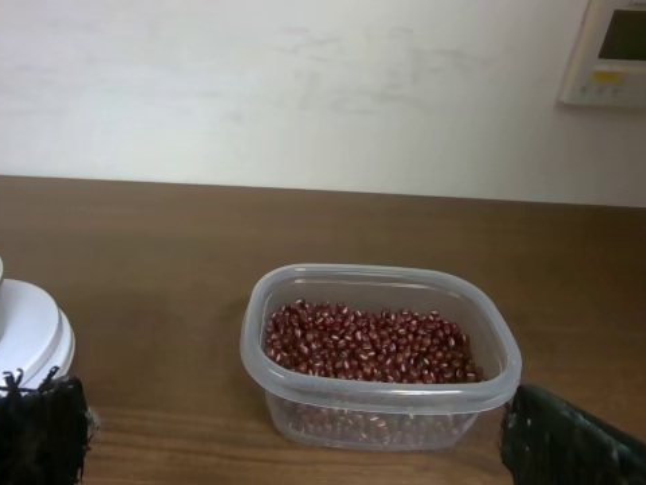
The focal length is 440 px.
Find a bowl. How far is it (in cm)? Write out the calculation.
Location: (339, 412)
Edges: (242, 352), (521, 364)
Span in pixels = sqrt((521 - 242)^2 + (364 - 352)^2) = 279 px
True span: about 15.5 cm
Distance from the camera = focal length * true span / span in pixels = 440 * 15.5 / 279 = 24.4 cm
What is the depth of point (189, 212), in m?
0.543
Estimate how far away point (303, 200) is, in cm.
59.0
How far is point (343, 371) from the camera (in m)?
0.275
